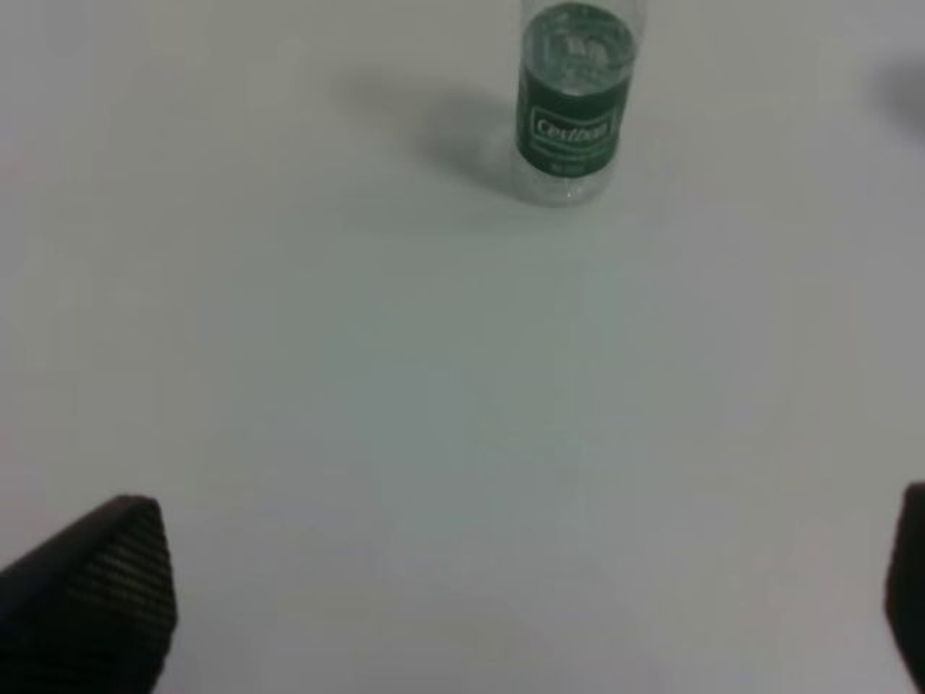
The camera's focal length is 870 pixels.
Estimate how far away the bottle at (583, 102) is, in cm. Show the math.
True size ≈ 4.9 cm
Edge pixels: (519, 99), (625, 105)
Size in pixels = sqrt((625 - 519)^2 + (105 - 99)^2) = 106 px
Distance from the camera = focal length * true size / size in pixels = 870 * 4.9 / 106 = 40.2 cm
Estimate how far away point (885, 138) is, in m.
0.485
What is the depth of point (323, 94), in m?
0.496
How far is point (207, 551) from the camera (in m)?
0.101
